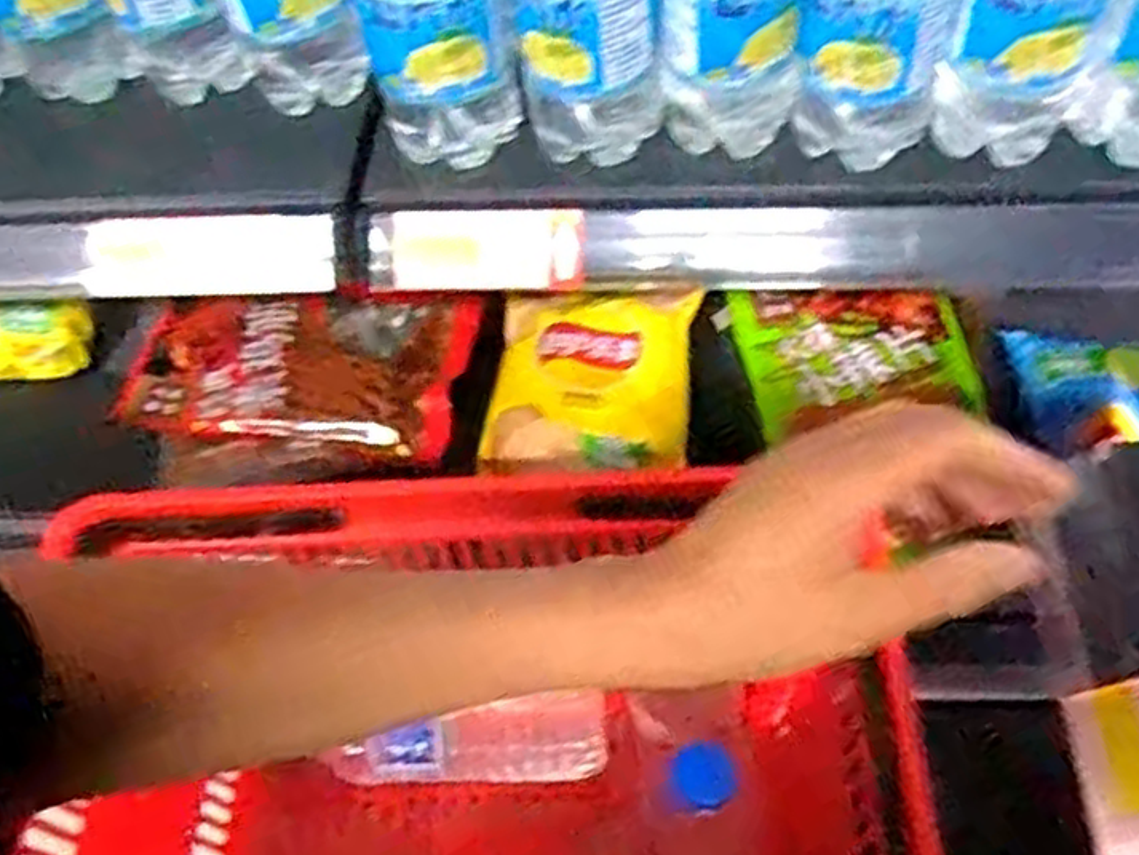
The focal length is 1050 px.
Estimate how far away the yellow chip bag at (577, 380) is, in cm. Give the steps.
Opposite edges: (493, 384), (689, 384)
Real size ≈ 15.2 cm
Size in the image = 689 - 493 = 196 px
Distance from the camera = focal length * real size / size in the image = 1050 * 15.2 / 196 = 81.4 cm
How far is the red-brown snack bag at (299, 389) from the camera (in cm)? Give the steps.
Opposite edges: (127, 371), (464, 371)
Real size ≈ 27.5 cm
Size in the image = 464 - 127 = 337 px
Distance from the camera = focal length * real size / size in the image = 1050 * 27.5 / 337 = 85.7 cm
